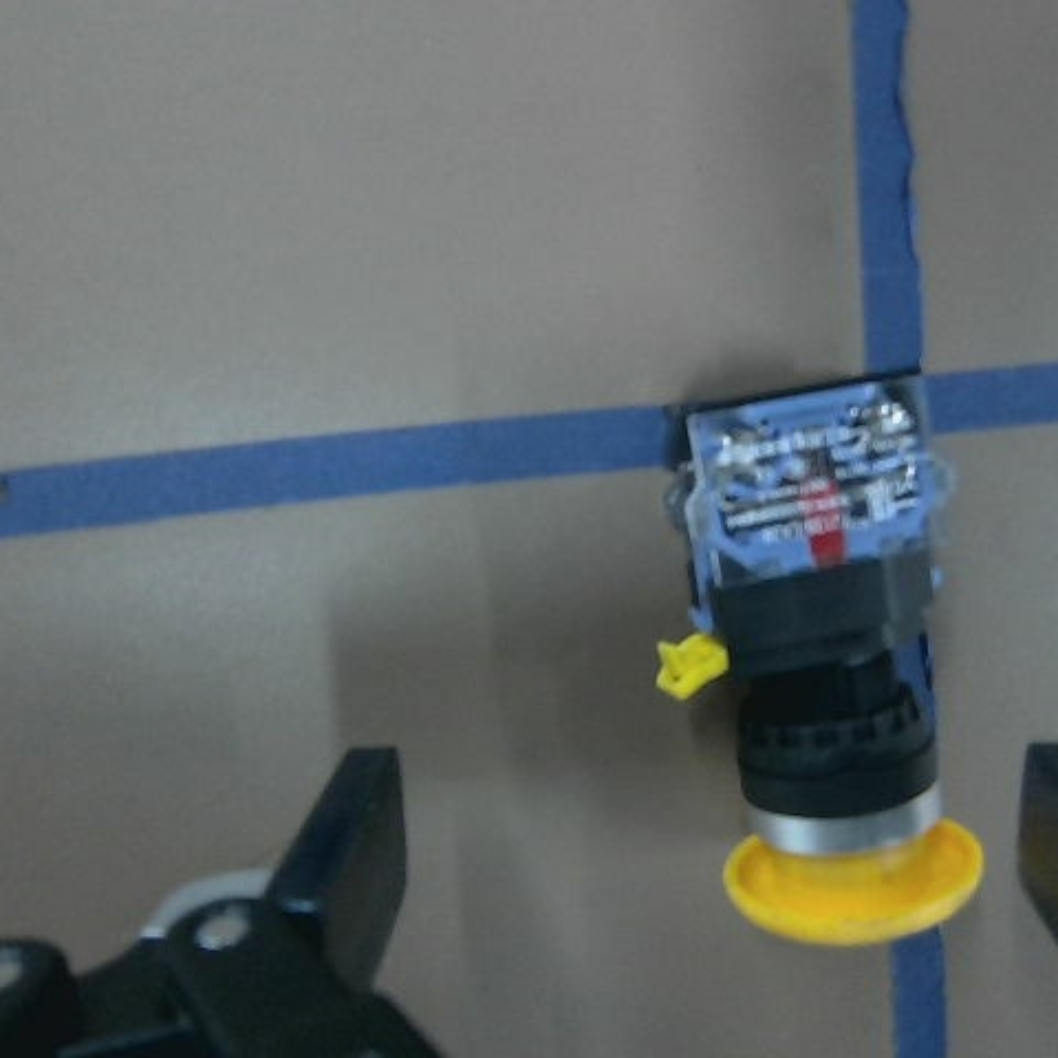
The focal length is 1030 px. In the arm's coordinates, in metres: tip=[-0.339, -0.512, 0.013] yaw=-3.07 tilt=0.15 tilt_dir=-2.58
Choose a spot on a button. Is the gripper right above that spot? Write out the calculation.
Button: at (816, 640)
Spot straight below the gripper: (693, 745)
Offset right in the picture ≈ 0.013 m
Offset up in the picture ≈ 0.024 m
Picture right, in the arm's axes = (cos(yaw), sin(yaw)) = (cos(-3.07), sin(-3.07)) = (-0.997, -0.072)
Picture up, in the arm's axes = (-sin(yaw), cos(yaw)) = (0.072, -0.997)
Move = offset right · picture right + offset up · picture up = 0.013 · (-0.997, -0.072) + 0.024 · (0.072, -0.997) = (-0.011, -0.025) m
Target = tip + move = (-0.339, -0.512) + (-0.011, -0.025) = (-0.350, -0.537) m
Length of the move = √((-0.011)² + (-0.025)²) = 0.027 m
Lined up (within 0.02 m)? 0.027 ≥ 0.02, so no
